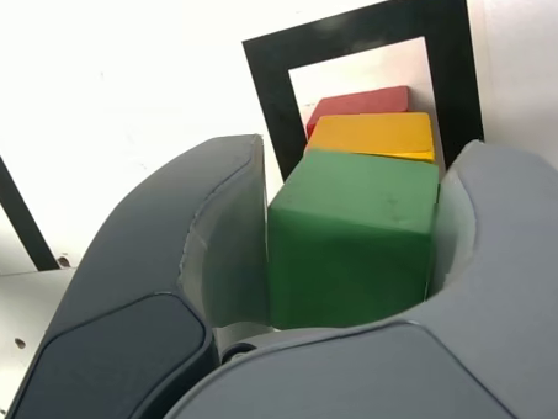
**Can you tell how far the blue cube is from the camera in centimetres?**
no blue cube in view

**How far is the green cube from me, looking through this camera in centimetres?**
11.0

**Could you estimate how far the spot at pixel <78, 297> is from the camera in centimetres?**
7.5

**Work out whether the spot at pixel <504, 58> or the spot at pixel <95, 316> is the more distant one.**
spot at pixel <504, 58>

